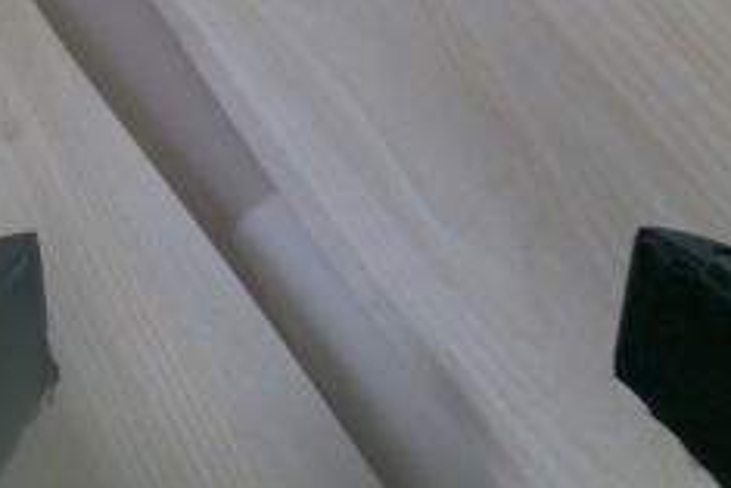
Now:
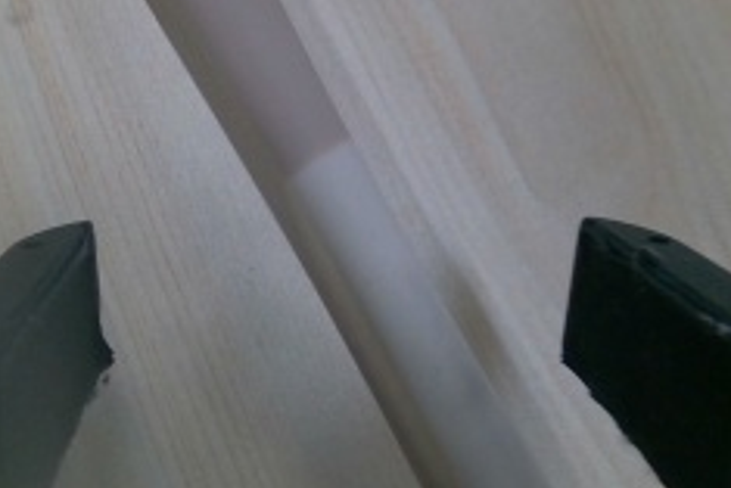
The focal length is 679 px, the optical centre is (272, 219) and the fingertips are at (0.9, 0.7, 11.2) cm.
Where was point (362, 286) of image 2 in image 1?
[306, 313]
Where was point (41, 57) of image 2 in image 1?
[30, 163]
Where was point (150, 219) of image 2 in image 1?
[128, 280]
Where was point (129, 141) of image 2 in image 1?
[105, 221]
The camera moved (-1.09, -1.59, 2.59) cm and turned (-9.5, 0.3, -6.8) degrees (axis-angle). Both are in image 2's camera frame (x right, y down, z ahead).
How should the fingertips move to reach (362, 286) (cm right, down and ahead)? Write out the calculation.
In image 1: (306, 313)
Lens distortion: small
Corrected for the turn = (306, 313) rotated by (9.5, -0.3, 6.8) degrees = (298, 203)
Shift in y = 203 - 286 = -83 px
Pixels from centre = 203 - 219 = -16 px
Depth = (focal length × move down - pixels from centre × move ahead) / shift = (679 × (-1.59) - (-16) × 2.59) / (-83) = (-1079.61 - (-41.44)) / (-83) = -1038.17 / (-83) = 12.5 cm
Right of the camera = (x - centre x) × depth / focal length = (362 - 272) × 12.5 / 679 = 1.7 cm
Down from the camera = (y - centre y) × depth / focal length = (286 - 219) × 12.5 / 679 = 1.2 cm
Offset = (right, down, depth) - fingertips = (1.7, 1.2, 12.5) - (0.9, 0.7, 11.2) = (0.8, 0.5, 1.3) cm
Between the fingers? maybe
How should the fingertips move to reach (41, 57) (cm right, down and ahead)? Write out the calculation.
In image 1: (30, 163)
Lens distortion: small
Corrected for the turn = (30, 163) rotated by (9.5, -0.3, 6.8) degrees = (34, 17)
Shift in y = 17 - 57 = -40 px
Pixels from centre = 17 - 219 = -202 px
Depth = (focal length × move down - pixels from centre × move ahead) / shift = (679 × (-1.59) - (-202) × 2.59) / (-40) = (-1079.61 - (-523.18)) / (-40) = -556.43 / (-40) = 13.9 cm
Right of the camera = (x - centre x) × depth / focal length = (41 - 272) × 13.9 / 679 = -4.7 cm
Down from the camera = (y - centre y) × depth / focal length = (57 - 219) × 13.9 / 679 = -3.3 cm
Offset = (right, down, depth) - fingertips = (-4.7, -3.3, 13.9) - (0.9, 0.7, 11.2) = (-5.6, -4.0, 2.7) cm
Between the fingers? no
